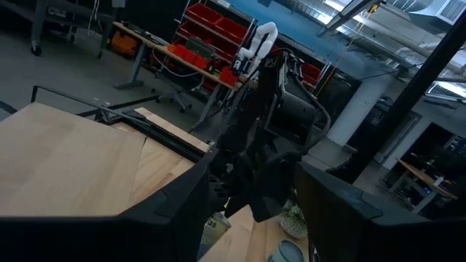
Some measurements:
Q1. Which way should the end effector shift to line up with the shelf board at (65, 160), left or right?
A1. left

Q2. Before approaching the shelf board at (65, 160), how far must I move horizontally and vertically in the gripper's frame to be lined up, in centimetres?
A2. left 24.8, down 9.3

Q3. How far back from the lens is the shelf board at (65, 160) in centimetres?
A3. 32.8

